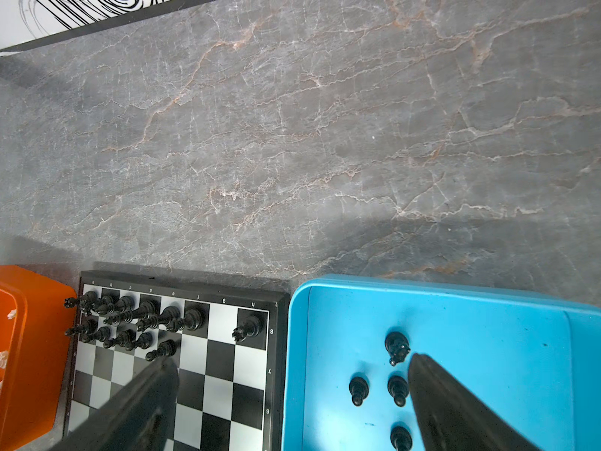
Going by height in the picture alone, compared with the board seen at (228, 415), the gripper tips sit higher.
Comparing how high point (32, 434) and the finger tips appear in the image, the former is lower.
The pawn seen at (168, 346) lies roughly 22 cm from the fingertips.
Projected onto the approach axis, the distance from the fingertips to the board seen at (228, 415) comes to 7 cm.
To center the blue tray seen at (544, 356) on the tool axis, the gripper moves 17 cm right and 7 cm down.
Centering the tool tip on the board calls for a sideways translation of 6 cm left.
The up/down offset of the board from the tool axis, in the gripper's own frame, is 16 cm down.
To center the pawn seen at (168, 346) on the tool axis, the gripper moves 12 cm left and 13 cm down.
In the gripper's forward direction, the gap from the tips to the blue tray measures 5 cm.
